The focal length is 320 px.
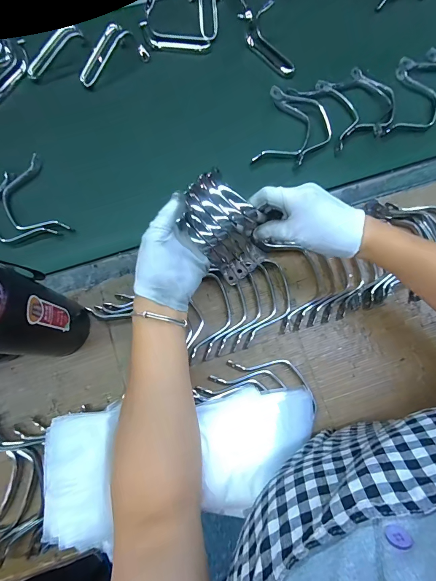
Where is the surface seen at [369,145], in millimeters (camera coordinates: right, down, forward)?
(243, -234, 509)

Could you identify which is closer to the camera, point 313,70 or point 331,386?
point 331,386

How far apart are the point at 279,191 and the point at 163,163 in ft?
0.860

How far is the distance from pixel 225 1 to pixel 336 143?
35.9 centimetres

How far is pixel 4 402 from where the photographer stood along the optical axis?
1.349 feet

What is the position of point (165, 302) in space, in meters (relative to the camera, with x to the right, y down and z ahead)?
(-0.057, 0.013, 0.339)

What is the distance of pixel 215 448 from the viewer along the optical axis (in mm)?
352

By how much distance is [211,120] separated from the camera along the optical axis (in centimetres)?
50.8

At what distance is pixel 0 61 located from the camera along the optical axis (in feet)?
1.861

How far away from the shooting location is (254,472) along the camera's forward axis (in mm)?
342

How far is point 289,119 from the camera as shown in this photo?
0.519m

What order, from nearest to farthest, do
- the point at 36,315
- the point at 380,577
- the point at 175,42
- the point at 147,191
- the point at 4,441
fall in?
the point at 380,577 → the point at 36,315 → the point at 4,441 → the point at 147,191 → the point at 175,42

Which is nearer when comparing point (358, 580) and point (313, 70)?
point (358, 580)

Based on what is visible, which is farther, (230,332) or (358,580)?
(230,332)

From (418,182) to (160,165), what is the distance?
0.413 meters

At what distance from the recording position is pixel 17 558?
0.364 metres

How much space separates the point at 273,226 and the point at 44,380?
355mm

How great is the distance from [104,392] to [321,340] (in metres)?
0.299

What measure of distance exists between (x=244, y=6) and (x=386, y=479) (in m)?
0.748

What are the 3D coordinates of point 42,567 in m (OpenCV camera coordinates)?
(-0.199, 0.315, 0.360)

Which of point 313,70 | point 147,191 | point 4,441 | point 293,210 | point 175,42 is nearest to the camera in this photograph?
point 293,210

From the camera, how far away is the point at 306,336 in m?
0.435

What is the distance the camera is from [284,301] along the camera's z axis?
17.63 inches
